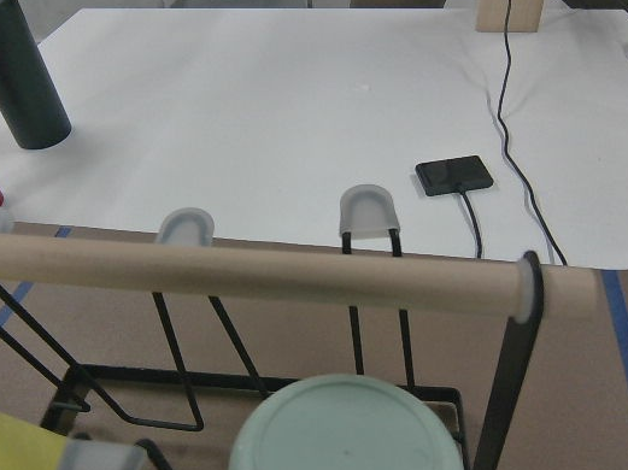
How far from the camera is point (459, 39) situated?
33.96 inches

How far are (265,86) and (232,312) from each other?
19.75 inches

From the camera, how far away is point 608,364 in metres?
0.32

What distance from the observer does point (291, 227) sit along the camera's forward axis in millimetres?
579

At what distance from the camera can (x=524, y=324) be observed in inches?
5.75

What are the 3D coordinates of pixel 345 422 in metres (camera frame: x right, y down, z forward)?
(0.008, 0.048, 0.144)

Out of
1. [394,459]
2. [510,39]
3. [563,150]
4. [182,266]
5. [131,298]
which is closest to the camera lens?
[394,459]

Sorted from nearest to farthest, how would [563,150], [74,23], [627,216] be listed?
[627,216], [563,150], [74,23]

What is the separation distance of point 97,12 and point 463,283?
1.10m

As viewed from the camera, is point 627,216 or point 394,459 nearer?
point 394,459

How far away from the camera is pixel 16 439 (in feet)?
0.60

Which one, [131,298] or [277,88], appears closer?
[131,298]

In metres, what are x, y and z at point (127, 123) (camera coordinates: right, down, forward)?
(-0.249, -0.149, 0.749)

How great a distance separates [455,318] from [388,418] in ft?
0.72

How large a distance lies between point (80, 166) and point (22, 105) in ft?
0.32

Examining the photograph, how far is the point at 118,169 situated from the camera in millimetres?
675

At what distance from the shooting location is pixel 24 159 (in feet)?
2.31

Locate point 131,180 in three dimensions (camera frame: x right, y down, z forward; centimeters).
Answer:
(-21.3, -6.4, 65.7)

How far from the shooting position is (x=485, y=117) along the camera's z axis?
702 millimetres

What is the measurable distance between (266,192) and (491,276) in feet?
1.61

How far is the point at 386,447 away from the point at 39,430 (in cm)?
13.3

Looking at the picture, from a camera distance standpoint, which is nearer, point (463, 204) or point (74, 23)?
point (463, 204)

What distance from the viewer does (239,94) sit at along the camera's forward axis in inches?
30.90
